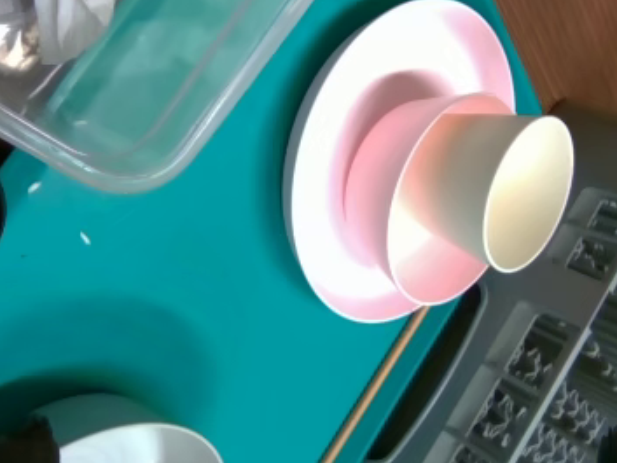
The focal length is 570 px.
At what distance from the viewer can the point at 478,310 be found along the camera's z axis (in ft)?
1.334

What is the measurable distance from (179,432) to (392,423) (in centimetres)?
19.5

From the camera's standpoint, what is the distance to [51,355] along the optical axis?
244 mm

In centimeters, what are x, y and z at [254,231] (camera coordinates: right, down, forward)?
(-2.7, 0.0, 29.2)

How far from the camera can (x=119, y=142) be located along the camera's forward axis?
0.146 m

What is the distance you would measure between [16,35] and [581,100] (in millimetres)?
417

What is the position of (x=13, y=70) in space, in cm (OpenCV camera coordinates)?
(-10.0, -5.5, 19.6)

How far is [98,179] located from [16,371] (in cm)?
14.7

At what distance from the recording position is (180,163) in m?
0.139

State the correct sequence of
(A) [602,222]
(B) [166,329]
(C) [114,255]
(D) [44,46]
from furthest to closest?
(A) [602,222] > (B) [166,329] > (C) [114,255] > (D) [44,46]

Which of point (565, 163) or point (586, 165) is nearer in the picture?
point (565, 163)

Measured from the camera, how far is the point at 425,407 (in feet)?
1.305

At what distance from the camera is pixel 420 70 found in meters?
0.313

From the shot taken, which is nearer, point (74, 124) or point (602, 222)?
point (74, 124)

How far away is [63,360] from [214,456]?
7.9 centimetres

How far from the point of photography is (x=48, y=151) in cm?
12.1

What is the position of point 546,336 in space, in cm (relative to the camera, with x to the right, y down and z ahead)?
(16.0, 7.1, 37.4)

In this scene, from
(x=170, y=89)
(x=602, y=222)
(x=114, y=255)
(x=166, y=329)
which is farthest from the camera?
(x=602, y=222)

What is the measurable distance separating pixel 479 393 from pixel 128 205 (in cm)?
27.0

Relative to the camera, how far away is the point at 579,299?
1.212 feet

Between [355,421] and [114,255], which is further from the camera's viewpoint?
[355,421]

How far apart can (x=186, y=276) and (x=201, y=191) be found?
0.139 ft

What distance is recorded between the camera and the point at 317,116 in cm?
27.5
